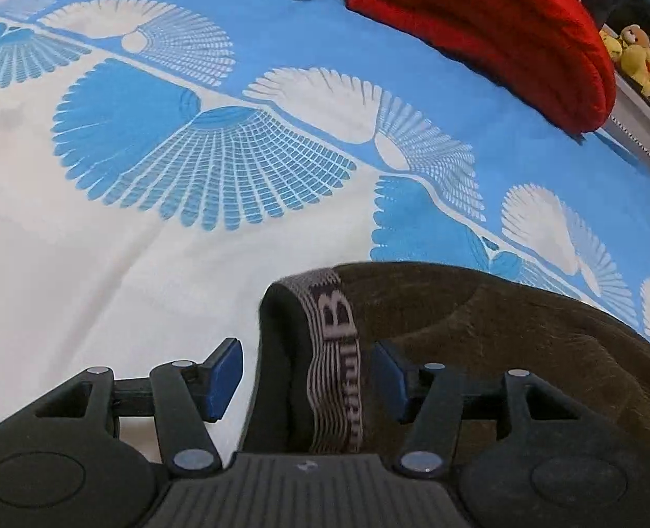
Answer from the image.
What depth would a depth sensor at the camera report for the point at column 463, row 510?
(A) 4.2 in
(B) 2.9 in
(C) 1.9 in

(C) 1.9 in

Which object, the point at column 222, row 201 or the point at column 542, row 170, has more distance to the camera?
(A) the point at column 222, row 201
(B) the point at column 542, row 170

(B) the point at column 542, row 170

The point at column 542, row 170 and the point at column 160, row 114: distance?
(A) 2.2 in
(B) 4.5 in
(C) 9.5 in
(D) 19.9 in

(D) 19.9 in

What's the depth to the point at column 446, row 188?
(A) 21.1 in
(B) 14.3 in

(B) 14.3 in

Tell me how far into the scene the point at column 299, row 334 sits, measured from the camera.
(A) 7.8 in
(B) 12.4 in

(A) 7.8 in

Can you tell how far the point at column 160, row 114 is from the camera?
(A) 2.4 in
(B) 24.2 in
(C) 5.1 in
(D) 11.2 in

(D) 11.2 in

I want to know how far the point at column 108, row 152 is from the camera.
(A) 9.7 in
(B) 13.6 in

(A) 9.7 in

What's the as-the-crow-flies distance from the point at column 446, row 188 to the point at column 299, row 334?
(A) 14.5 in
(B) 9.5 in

(B) 9.5 in

